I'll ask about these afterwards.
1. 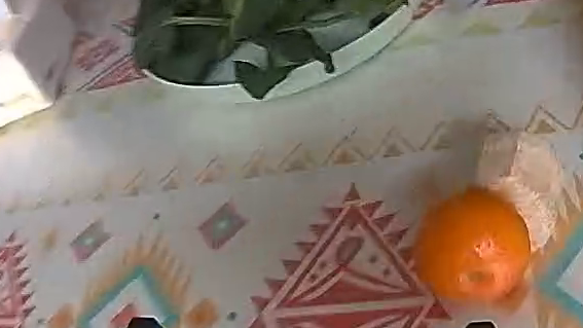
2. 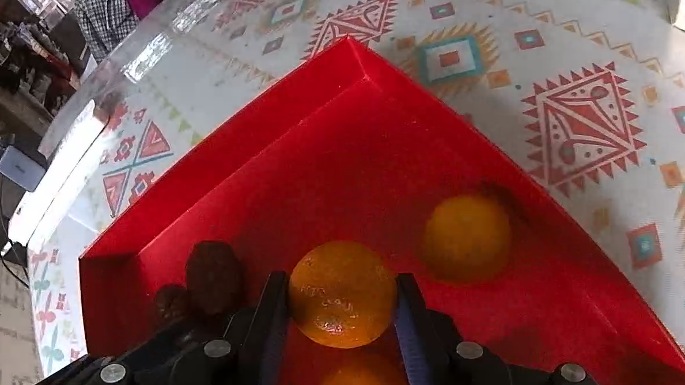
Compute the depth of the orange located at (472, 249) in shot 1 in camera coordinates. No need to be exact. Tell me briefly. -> Somewhere near 182 mm.
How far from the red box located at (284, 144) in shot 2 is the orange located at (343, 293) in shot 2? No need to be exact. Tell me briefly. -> It comes to 128 mm.
